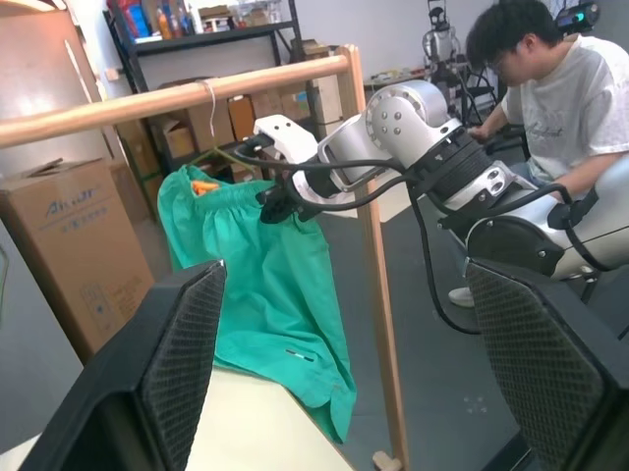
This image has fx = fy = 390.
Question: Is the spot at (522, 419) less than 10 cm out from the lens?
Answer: yes

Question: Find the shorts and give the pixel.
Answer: (264, 274)

